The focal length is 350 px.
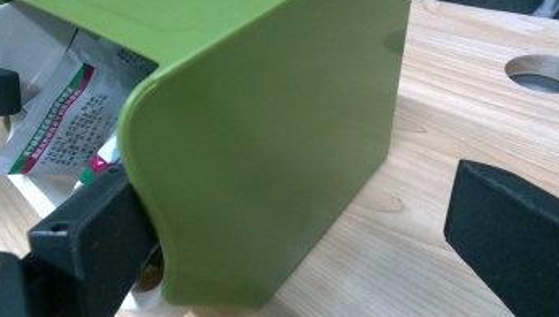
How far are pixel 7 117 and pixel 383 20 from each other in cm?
18.1

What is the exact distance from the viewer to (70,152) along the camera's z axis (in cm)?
16.9

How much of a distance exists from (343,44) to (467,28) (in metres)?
0.251

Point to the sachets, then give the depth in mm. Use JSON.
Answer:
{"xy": [57, 117], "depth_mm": 158}

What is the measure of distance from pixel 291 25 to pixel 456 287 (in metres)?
0.138

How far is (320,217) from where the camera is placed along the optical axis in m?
0.171

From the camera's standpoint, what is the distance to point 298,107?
0.379 feet

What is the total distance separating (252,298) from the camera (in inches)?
5.83

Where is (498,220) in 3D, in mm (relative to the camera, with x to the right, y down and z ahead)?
(48, 14, 79)

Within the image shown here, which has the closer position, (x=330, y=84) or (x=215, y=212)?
(x=215, y=212)

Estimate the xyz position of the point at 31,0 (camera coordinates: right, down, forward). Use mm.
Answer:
(-84, -53, 115)

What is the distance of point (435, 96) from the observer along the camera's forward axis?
256mm

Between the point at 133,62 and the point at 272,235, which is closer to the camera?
the point at 272,235

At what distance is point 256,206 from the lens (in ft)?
0.390

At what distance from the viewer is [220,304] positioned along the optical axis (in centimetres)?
12.8

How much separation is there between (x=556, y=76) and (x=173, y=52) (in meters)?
0.311

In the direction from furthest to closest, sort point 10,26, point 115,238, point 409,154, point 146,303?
point 409,154, point 10,26, point 146,303, point 115,238

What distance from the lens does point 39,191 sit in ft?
0.508
